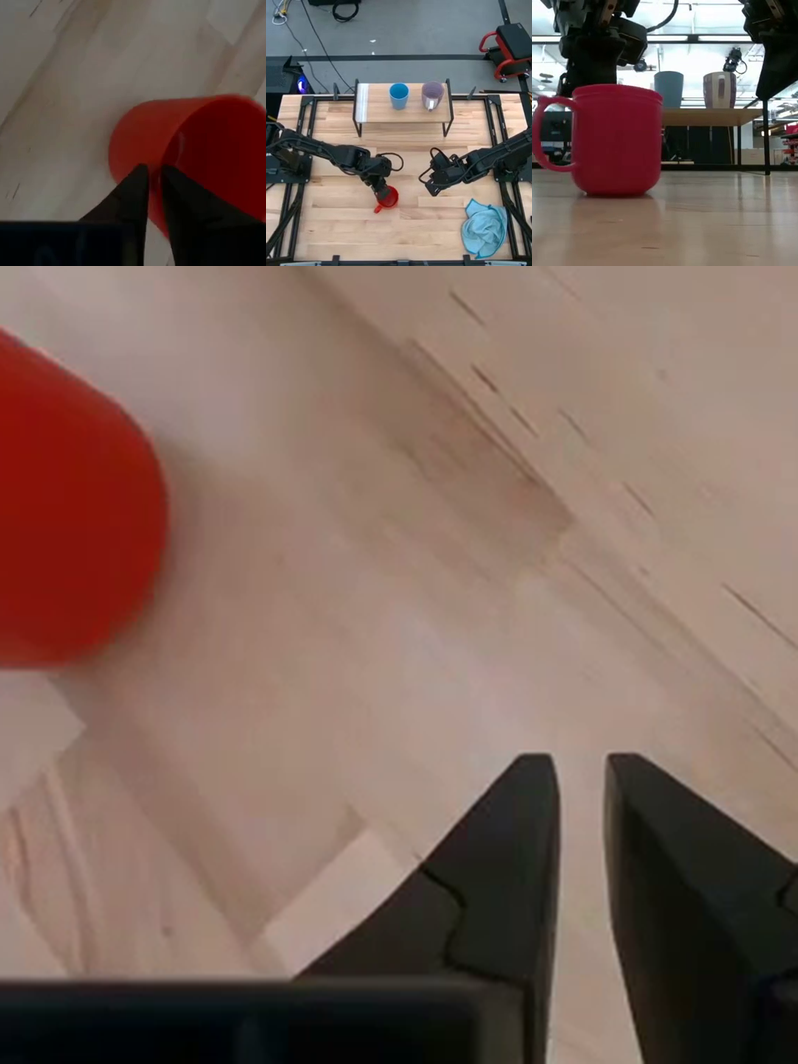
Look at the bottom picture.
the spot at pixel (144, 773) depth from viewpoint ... 26.4 cm.
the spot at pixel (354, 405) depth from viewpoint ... 25.7 cm.
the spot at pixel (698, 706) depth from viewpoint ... 21.3 cm.
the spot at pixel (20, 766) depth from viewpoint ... 28.0 cm.
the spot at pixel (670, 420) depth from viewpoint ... 22.4 cm.
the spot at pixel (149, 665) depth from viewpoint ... 26.9 cm.
